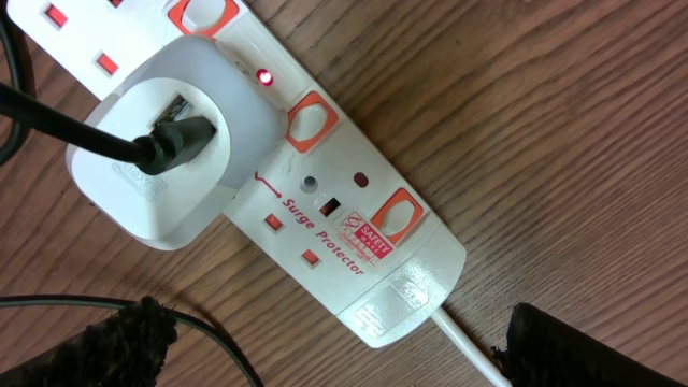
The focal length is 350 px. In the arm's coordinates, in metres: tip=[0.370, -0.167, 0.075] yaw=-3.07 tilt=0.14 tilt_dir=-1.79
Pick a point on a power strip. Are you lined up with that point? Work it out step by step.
Power strip: pixel (328, 209)
Spot straight below the gripper: (336, 235)
Gap right in the picture ~ -0.003 m
Gap up in the picture ~ 0.011 m
Picture right, in the arm's axes = (cos(yaw), sin(yaw)) = (cos(-3.07), sin(-3.07)) = (-0.997, -0.072)
Picture up, in the arm's axes = (-sin(yaw), cos(yaw)) = (0.072, -0.997)
Move = gap right * picture right + gap up * picture up = -0.003 * (-0.997, -0.072) + 0.011 * (0.072, -0.997) = (0.004, -0.011) m
New position = tip + move = (0.370, -0.167) + (0.004, -0.011) = (0.374, -0.178) m
Distance to move = sqrt(0.004**2 + (-0.011)**2) = 0.012 m
Lined up (within 0.02 m)? 0.012 < 0.02, so yes
